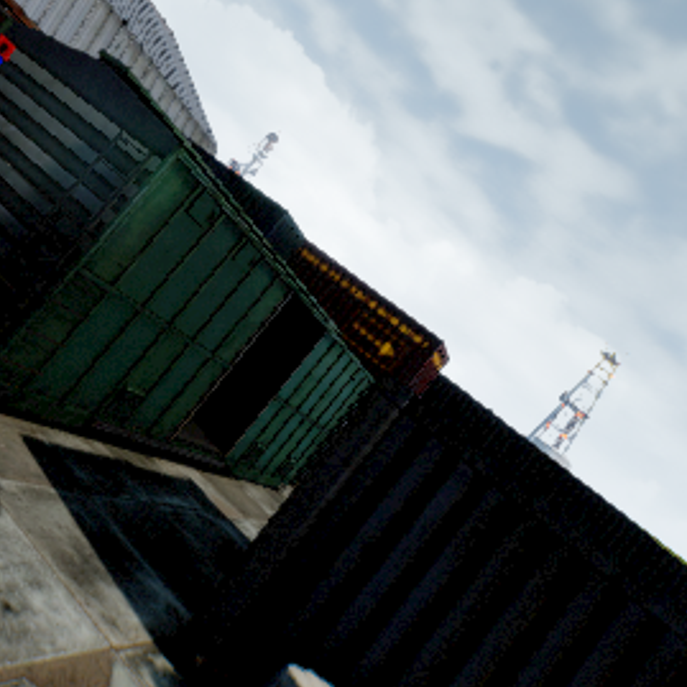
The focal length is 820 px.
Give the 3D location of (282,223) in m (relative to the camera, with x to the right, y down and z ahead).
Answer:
(-2.08, -3.91, 25.50)

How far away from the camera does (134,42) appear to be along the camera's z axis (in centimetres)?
4654

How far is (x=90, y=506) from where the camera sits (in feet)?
29.1

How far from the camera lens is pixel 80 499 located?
8.80m

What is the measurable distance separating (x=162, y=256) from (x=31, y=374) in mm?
1967

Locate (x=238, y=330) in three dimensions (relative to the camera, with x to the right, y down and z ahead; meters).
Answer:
(-1.68, -0.27, 12.53)

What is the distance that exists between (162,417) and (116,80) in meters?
5.31

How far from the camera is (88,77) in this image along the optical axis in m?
8.79

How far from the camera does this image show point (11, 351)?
827 cm

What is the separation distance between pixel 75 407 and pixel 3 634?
4835 millimetres

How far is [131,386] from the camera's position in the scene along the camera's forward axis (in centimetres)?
1085

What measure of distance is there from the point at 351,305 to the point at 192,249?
17.2 metres

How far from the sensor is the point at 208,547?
1123cm

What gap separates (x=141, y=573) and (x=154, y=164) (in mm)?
4094

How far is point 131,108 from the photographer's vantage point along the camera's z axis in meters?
8.57

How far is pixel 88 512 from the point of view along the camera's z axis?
867 centimetres

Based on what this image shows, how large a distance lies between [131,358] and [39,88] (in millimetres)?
3609

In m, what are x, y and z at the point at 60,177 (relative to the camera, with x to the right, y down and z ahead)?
(-3.15, -1.83, 8.46)
